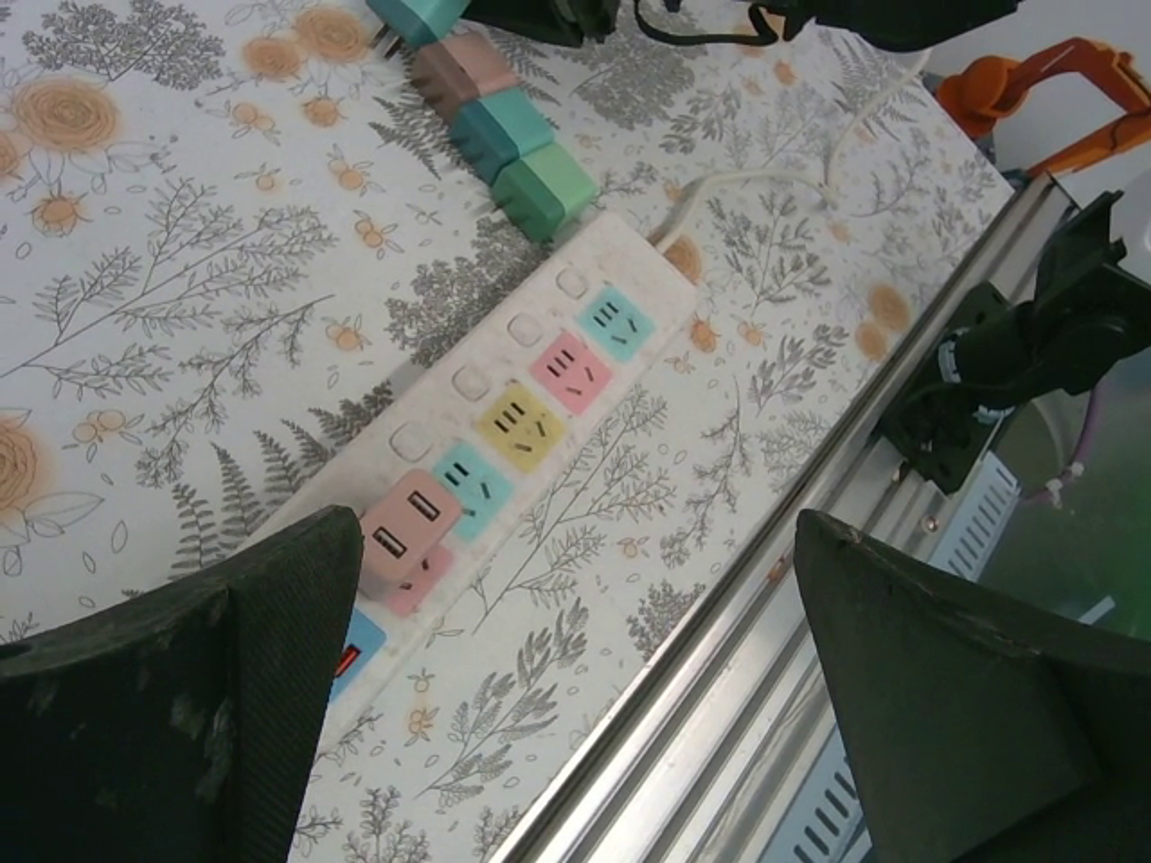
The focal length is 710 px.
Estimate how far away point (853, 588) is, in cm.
11.4
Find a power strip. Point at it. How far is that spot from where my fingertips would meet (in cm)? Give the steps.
Where the fingertips would meet: pixel (574, 521), depth ≈ 14.9 cm
Power strip: pixel (569, 342), depth ≈ 35.6 cm
Forward = object depth - fingertip depth = 35.6 - 14.9 = 20.7 cm
Right of the fingertips ≈ -0.1 cm
Down from the fingertips ≈ -6.4 cm
Total distance = √(forward² + right² + down²) = √(20.7² + (-0.1)² + (-6.4)²) = 21.7 cm
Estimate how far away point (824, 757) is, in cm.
36.9
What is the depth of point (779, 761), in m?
0.359
